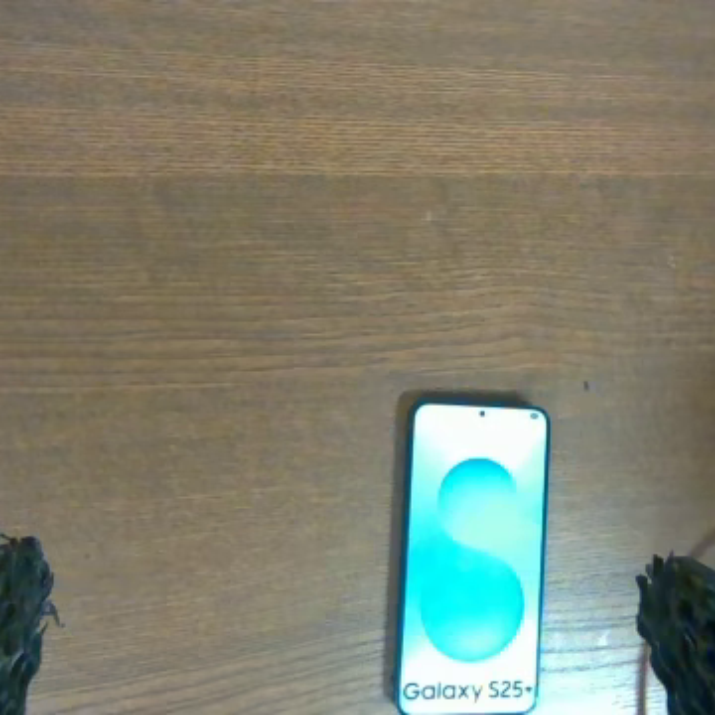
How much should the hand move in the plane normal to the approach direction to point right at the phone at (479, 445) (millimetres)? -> right by 63 millimetres, then down by 115 millimetres
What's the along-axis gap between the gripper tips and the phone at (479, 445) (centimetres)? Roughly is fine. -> 21 centimetres
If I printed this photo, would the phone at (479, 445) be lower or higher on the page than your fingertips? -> higher
